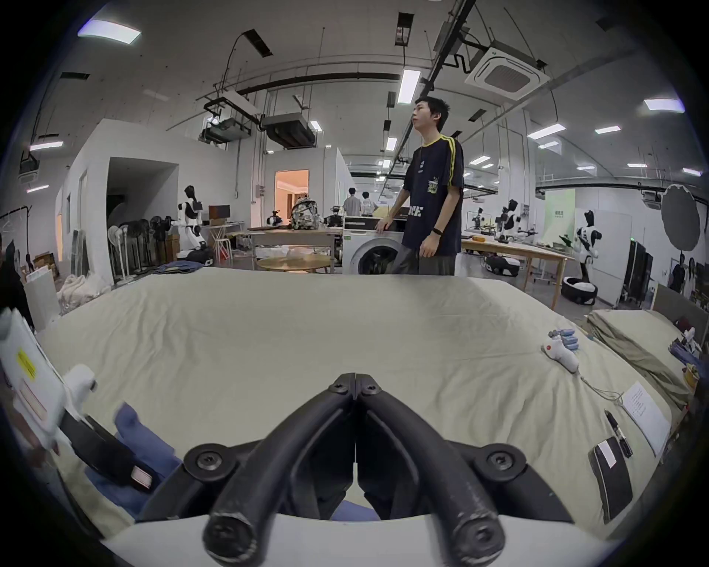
### Can you tell me whether the spot at pixel [291, 255] or the spot at pixel [325, 138] is closer to the camera?
the spot at pixel [291, 255]

### If you measured from the camera, would the spot at pixel [352, 315] or the spot at pixel [436, 144] be closer?
the spot at pixel [352, 315]

### Is the spot at pixel [251, 203] more distant from the camera than 3000mm? (yes/no)
yes

### At what distance from the camera does the spot at pixel [198, 396] appear?
approximately 260mm

### Could you estimate how far the spot at pixel [229, 323] is from the camera?
approximately 497mm

